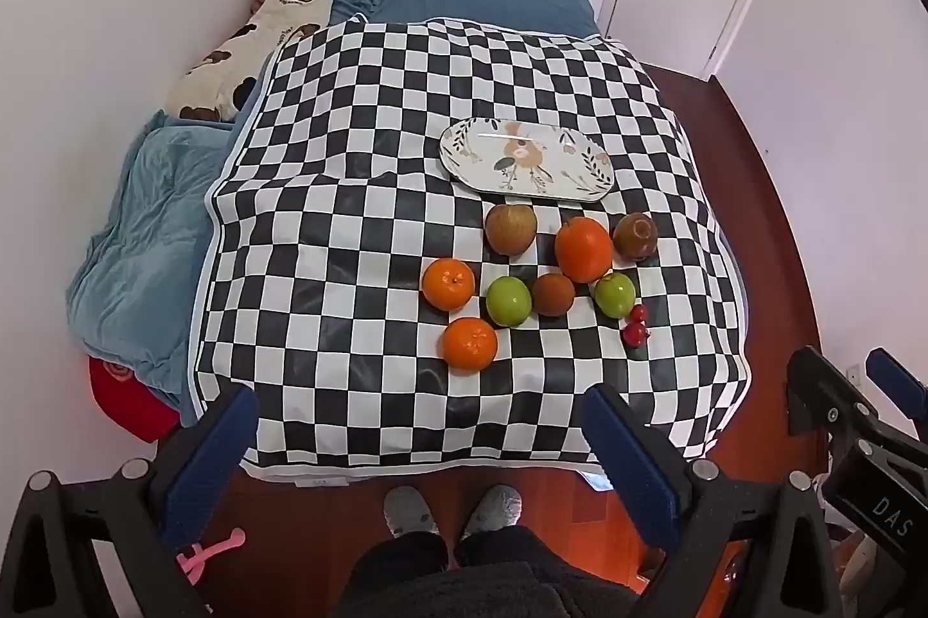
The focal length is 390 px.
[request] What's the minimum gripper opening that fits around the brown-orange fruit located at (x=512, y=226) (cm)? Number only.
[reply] 6.5
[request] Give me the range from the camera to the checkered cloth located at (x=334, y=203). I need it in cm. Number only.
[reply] 49.1
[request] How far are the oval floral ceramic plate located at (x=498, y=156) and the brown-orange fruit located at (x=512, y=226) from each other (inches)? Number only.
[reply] 6.7
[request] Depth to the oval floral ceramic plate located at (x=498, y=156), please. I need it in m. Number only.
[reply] 0.580
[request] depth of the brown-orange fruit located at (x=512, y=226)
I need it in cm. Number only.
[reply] 46.2
